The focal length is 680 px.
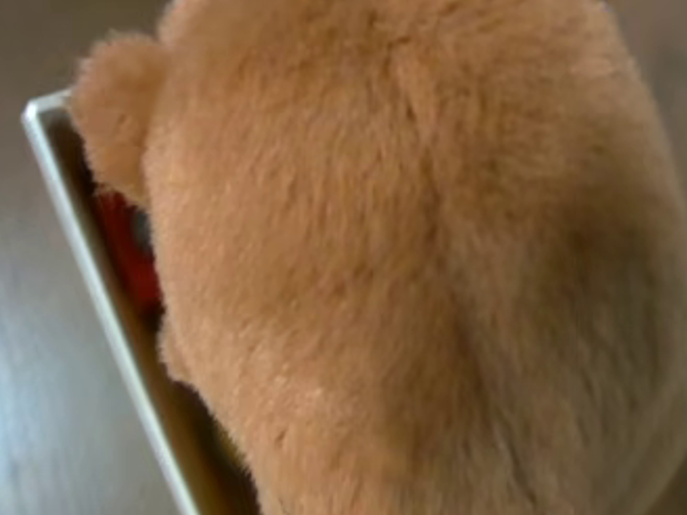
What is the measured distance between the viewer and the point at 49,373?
1.050 ft

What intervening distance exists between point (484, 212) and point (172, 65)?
3.9 centimetres

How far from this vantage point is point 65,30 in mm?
359

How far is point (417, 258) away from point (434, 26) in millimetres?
25

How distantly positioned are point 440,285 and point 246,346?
0.022 m

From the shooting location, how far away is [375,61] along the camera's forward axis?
2.83 inches

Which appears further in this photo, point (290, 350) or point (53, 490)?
point (53, 490)

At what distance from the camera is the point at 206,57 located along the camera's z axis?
0.078 metres

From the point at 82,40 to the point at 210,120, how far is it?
318 millimetres

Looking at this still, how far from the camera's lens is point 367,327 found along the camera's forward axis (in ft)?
0.223

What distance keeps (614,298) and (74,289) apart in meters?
0.301

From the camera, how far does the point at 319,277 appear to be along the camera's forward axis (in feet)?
0.230

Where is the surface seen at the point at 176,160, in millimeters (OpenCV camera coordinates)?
(-18, -11, 78)

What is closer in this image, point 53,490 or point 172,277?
point 172,277

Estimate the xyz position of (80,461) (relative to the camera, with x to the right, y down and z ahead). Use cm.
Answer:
(-11.4, 9.0, 31.2)

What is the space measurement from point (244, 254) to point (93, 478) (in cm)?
27.5

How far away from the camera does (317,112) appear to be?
0.072 m

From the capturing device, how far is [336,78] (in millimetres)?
72

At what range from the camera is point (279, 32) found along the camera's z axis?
2.97 inches

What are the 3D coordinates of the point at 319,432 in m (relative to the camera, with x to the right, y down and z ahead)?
(-0.002, 0.018, 0.069)
